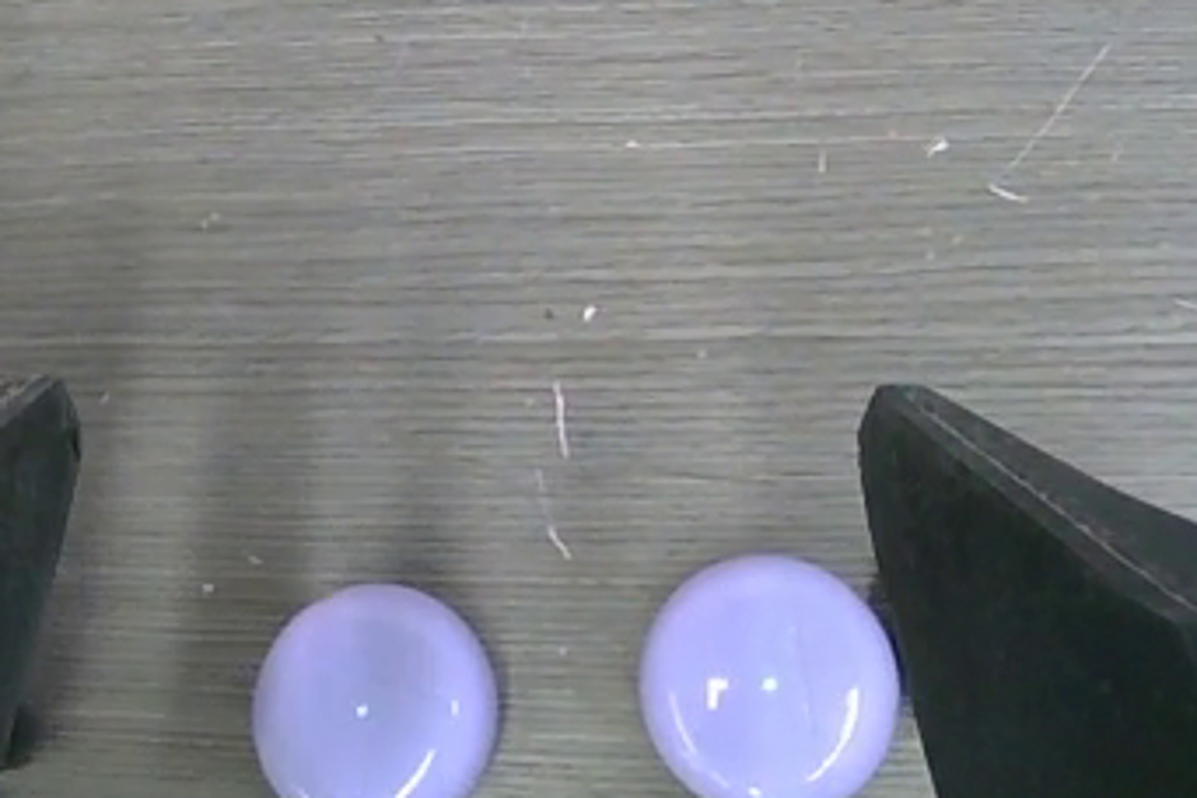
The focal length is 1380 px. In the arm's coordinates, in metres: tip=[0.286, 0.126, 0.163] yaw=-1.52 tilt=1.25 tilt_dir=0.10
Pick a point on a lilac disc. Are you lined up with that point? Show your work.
Lilac disc: at (768, 670)
Where the gripper would land if it went straight down: (587, 595)
Error right in the image ~ 0.036 m
Error up in the image ~ -0.018 m
Image right, in the arm's axes = (cos(yaw), sin(yaw)) = (cos(-1.52), sin(-1.52)) = (0.051, -0.999)
Image up, in the arm's axes = (-sin(yaw), cos(yaw)) = (0.999, 0.051)
Move = error right * image right + error up * image up = 0.036 * (0.051, -0.999) + (-0.018) * (0.999, 0.051) = (-0.016, -0.037) m
Goal = tip + move = (0.286, 0.126) + (-0.016, -0.037) = (0.270, 0.089) m
Length of the move = sqrt((-0.016)**2 + (-0.037)**2) = 0.040 m
Lined up (within 0.02 m)? 0.040 >= 0.02, so no
